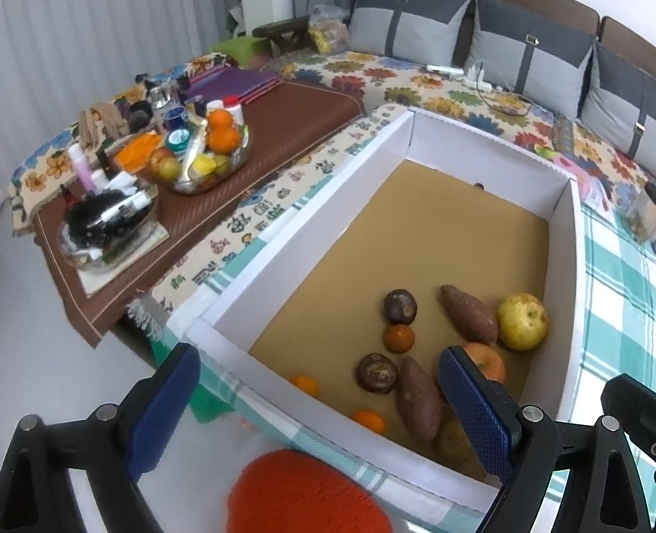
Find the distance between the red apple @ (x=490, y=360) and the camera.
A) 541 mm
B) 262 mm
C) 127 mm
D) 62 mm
B
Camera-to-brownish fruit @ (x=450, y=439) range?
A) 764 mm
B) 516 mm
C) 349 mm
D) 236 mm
D
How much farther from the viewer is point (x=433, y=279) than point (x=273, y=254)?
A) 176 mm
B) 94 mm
B
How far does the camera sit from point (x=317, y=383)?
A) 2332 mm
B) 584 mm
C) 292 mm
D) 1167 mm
C
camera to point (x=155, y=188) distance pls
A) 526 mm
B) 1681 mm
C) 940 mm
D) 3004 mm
A
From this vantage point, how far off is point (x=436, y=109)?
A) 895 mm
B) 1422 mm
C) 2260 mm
A
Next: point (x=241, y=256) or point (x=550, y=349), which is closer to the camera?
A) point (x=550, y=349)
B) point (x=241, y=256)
A
